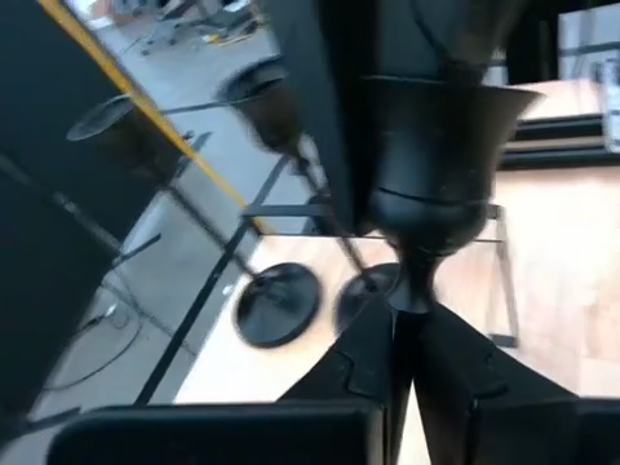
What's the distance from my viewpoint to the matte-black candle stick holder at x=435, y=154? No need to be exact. 6 cm.
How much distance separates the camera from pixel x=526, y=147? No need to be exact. 49 cm.
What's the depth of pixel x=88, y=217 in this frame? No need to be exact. 207 cm.
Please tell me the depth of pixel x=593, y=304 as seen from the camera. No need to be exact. 34 cm.
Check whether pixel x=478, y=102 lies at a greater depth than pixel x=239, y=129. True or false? False.
